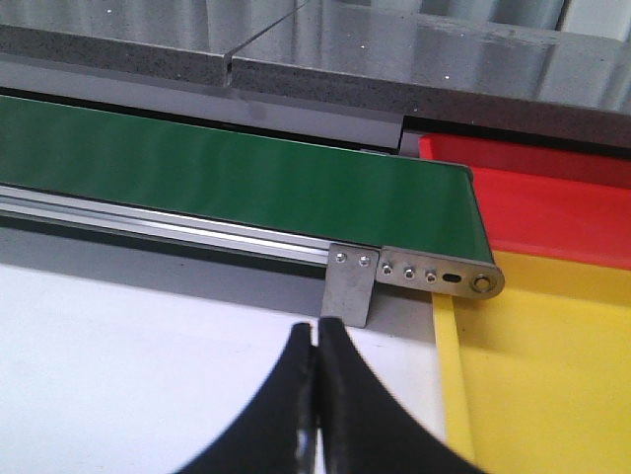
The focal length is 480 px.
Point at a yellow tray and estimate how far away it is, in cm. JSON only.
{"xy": [535, 357], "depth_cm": 33.9}
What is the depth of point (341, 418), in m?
0.075
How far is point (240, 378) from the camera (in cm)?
30.5
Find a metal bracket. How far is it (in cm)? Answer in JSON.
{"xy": [351, 267], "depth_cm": 32.5}
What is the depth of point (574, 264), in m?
0.392
